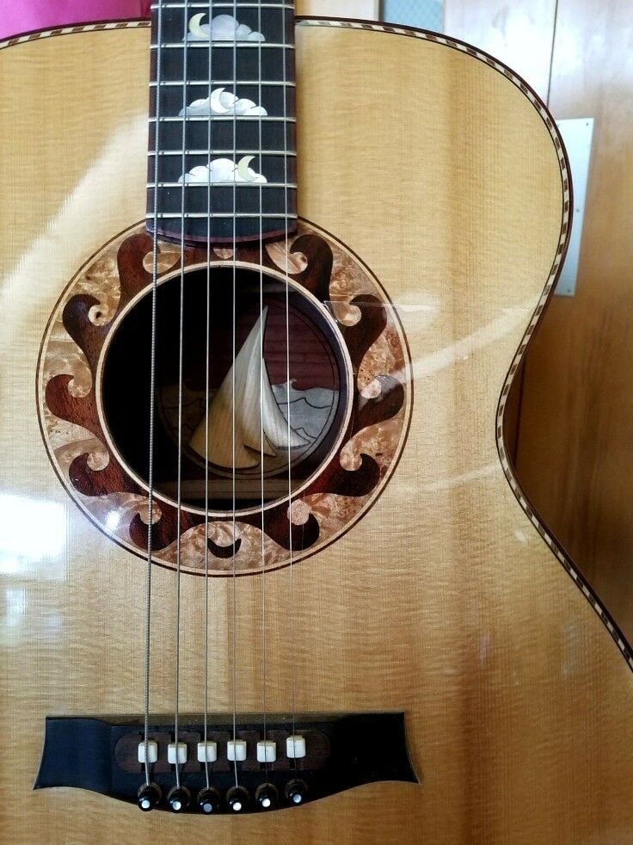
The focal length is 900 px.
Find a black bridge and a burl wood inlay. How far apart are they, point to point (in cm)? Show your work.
Black bridge: pixel (230, 756), depth ≈ 35.1 cm
Burl wood inlay: pixel (280, 520), depth ≈ 36.1 cm
Gap in the image plane ≈ 9.3 cm
Depth gap = 36.1 - 35.1 = 1.0 cm
Straight-line distance = √(gap in the image plane² + depth gap²) = √(9.3² + 1.0²) = 9.4 cm
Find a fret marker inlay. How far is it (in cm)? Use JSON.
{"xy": [224, 172], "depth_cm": 36.0}
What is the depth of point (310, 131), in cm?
36.1
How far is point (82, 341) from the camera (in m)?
0.36
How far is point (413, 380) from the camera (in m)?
0.36
